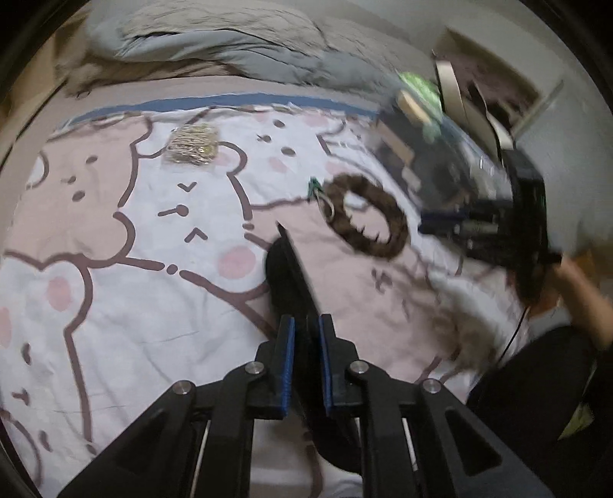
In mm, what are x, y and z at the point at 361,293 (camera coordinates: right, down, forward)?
(72, 39, 297)

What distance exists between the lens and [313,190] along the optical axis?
1.178ft

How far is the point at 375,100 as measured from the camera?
70.7cm

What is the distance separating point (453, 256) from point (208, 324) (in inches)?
17.64

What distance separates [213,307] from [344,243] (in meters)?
0.193

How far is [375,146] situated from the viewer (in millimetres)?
472

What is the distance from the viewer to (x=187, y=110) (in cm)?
34.6

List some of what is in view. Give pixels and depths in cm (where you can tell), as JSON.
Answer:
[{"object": "black padded fabric sleep mask", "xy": [287, 276]}, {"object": "pink-and-white cartoon-bear bedsheet", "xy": [115, 307], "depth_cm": 19.0}]

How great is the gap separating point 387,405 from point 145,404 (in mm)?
215

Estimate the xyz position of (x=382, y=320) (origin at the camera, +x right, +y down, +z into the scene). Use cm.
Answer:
(10.0, 7.4, 28.7)

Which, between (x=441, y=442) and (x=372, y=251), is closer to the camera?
(x=441, y=442)

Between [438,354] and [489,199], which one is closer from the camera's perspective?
[489,199]

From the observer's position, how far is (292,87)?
552mm

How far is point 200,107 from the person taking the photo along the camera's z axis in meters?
0.370

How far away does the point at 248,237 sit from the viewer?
0.287 m

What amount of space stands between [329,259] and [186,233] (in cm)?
18.5

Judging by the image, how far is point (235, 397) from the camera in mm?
65

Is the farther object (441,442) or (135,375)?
(135,375)
